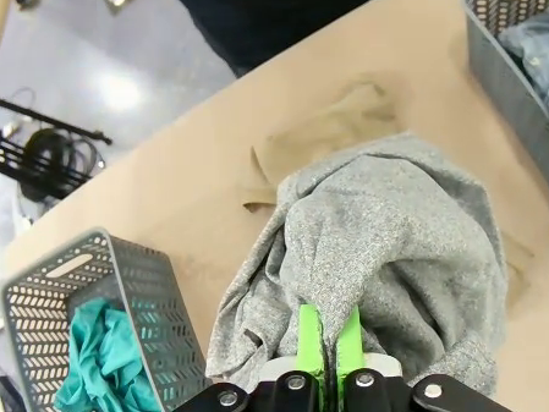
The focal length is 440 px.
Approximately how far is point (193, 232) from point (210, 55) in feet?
4.312

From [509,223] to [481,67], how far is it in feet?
0.568

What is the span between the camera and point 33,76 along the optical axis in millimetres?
2114

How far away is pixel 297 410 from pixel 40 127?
2.244 meters

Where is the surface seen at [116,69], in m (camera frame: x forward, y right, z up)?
(1.882, -0.730, 0.616)

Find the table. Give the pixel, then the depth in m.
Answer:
[190,198], 0.578 m

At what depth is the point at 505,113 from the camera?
0.438 m

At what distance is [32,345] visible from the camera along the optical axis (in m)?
0.523

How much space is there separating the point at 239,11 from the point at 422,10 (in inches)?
9.87

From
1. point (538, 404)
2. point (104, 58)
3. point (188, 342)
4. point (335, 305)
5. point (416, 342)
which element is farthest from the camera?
point (104, 58)

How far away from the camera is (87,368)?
1.562 ft

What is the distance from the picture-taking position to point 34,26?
2.225 m

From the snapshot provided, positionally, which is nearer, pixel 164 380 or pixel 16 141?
pixel 164 380

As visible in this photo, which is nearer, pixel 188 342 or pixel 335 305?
pixel 335 305

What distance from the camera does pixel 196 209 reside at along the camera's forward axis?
1.878 ft

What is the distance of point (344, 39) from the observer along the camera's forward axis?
54.0 centimetres

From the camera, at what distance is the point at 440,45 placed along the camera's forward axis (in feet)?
1.623

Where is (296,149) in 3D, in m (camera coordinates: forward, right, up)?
(0.479, 0.024, 0.061)
